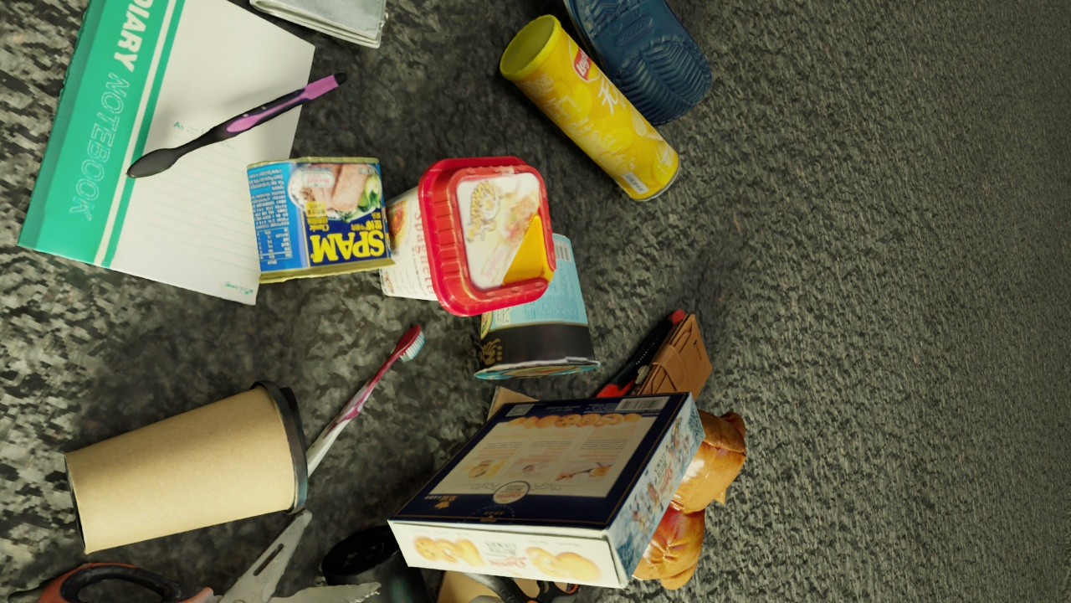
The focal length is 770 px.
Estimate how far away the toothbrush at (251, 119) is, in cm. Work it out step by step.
Edges: (127, 175), (346, 80)
Real size across the view ≈ 17.0 cm
Apparent size = √((346 - 127)² + (175 - 80)²) = 239 px
Distance from the camera = focal length · real size / apparent size = 770 · 17.0 / 239 = 54.8 cm
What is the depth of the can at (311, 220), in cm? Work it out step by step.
Edges: (254, 224), (385, 208)
Real size across the view ≈ 9.7 cm
Apparent size = √((385 - 254)² + (224 - 208)²) = 132 px
Distance from the camera = focal length · real size / apparent size = 770 · 9.7 / 132 = 56.6 cm
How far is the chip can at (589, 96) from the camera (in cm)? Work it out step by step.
Edges: (516, 34), (669, 186)
Real size across the view ≈ 21.7 cm
Apparent size = √((669 - 516)² + (186 - 34)²) = 216 px
Distance from the camera = focal length · real size / apparent size = 770 · 21.7 / 216 = 77.4 cm
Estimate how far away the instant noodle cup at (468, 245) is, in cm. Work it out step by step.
Edges: (380, 270), (555, 269)
Real size across the view ≈ 14.0 cm
Apparent size = √((555 - 380)² + (270 - 269)²) = 175 px
Distance from the camera = focal length · real size / apparent size = 770 · 14.0 / 175 = 61.6 cm
